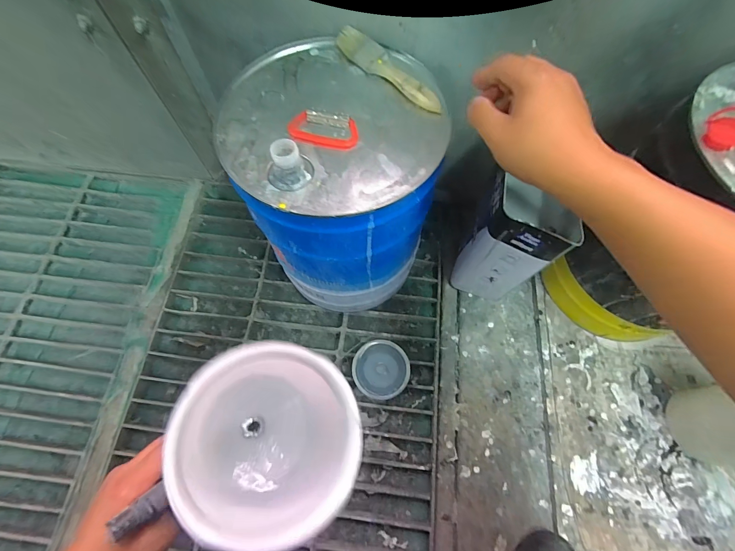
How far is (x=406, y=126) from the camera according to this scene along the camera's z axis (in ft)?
1.258

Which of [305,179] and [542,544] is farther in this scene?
[542,544]

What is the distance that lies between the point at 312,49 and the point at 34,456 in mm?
803

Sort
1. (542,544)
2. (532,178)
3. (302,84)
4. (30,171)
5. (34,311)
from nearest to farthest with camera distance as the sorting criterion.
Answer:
(532,178)
(302,84)
(542,544)
(34,311)
(30,171)

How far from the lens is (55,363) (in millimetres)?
658

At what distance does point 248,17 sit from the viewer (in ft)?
1.421

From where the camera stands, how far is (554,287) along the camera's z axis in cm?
67.5

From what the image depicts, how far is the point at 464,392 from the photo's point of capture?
0.623 meters

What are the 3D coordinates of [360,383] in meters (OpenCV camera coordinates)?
(-0.013, 0.194, 0.611)

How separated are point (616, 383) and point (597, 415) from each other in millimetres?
72

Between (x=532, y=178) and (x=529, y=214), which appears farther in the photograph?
(x=529, y=214)

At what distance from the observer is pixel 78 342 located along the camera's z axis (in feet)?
2.202

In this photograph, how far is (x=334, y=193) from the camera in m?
0.355

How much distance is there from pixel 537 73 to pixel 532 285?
518 mm

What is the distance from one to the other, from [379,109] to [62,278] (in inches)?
29.38

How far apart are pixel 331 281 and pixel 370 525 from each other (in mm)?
415

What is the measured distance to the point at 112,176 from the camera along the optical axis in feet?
2.504

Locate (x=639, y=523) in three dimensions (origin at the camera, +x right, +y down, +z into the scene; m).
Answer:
(0.430, 0.392, 0.540)

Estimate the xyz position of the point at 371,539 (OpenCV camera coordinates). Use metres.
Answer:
(0.006, 0.432, 0.560)

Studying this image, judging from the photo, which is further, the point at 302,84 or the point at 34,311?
the point at 34,311

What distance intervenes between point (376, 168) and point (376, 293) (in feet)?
0.903

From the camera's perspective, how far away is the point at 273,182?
1.186 feet

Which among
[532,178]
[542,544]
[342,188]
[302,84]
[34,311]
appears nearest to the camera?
[532,178]
